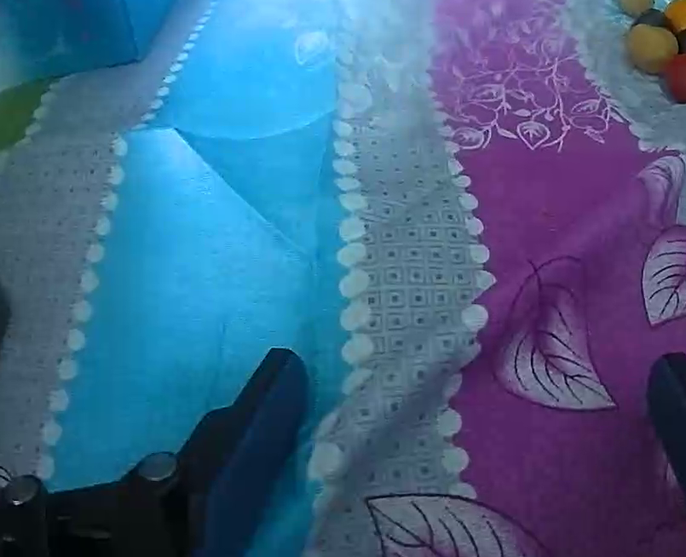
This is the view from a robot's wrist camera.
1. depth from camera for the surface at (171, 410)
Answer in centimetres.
It's 11.4 centimetres away.
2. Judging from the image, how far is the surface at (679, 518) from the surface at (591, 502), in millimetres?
Somewhere around 23 millimetres.
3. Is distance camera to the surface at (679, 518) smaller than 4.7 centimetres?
no
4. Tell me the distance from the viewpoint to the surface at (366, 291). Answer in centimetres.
Maybe 13.2 centimetres.
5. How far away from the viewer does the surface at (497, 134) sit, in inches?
Approximately 6.7 inches.
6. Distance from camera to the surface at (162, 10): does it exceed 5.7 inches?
yes
